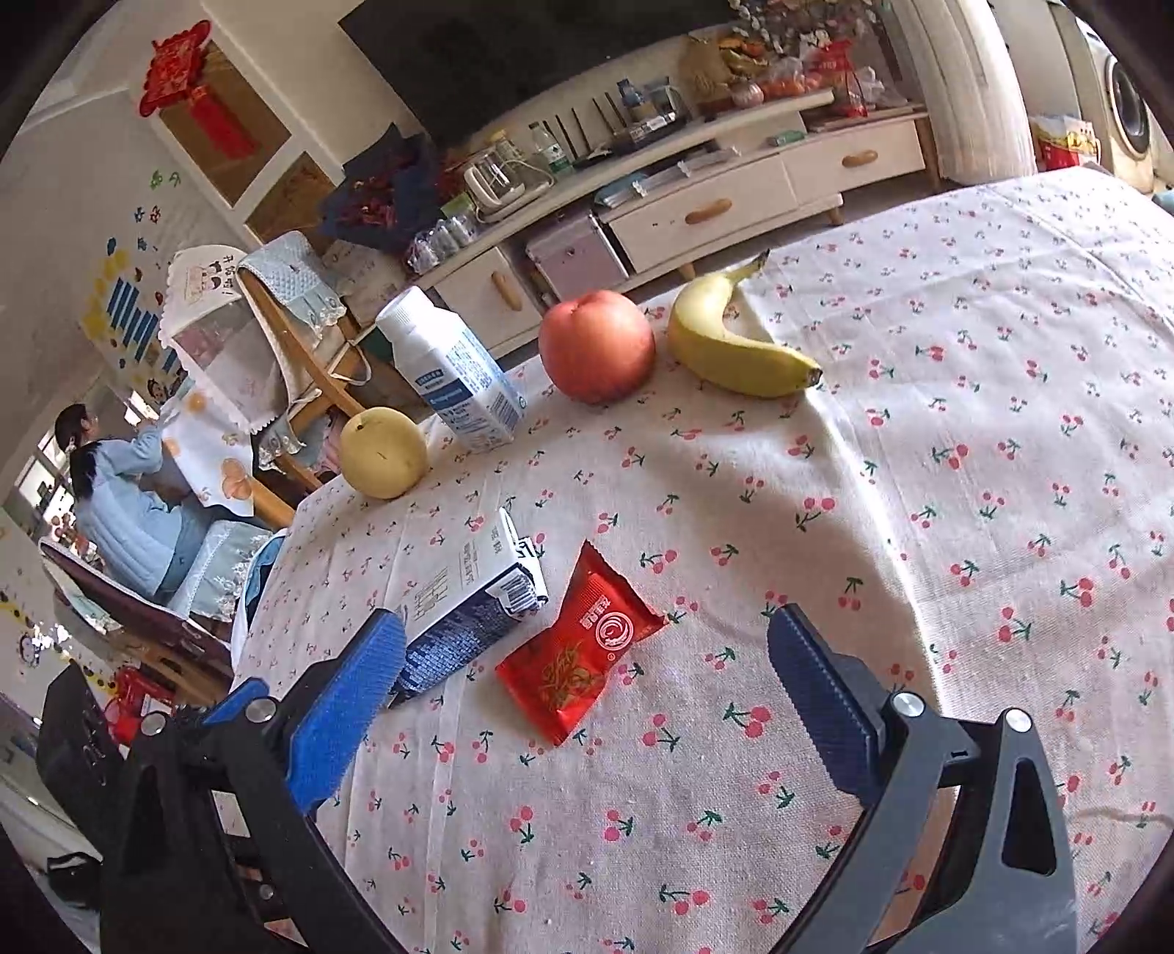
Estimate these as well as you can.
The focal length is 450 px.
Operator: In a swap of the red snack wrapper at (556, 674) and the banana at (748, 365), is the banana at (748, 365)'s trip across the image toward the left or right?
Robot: Left
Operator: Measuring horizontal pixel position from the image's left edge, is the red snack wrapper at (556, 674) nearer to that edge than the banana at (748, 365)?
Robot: Yes
